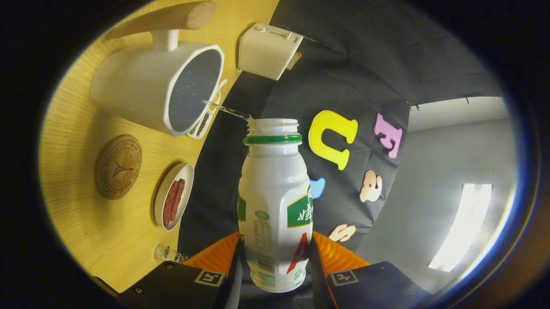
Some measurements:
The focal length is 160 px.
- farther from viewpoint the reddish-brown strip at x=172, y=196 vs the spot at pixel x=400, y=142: spot at pixel x=400, y=142
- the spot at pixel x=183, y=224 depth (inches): 28.3
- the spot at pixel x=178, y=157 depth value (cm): 41.8
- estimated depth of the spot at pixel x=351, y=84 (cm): 98.2
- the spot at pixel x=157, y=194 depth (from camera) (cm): 28.9
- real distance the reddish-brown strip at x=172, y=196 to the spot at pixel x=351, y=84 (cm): 124.7
